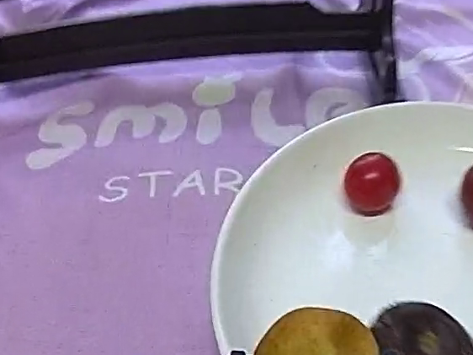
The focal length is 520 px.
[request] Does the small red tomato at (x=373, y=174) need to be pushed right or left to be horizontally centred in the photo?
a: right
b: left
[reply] b: left
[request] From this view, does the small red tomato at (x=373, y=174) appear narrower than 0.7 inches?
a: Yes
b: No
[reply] b: No
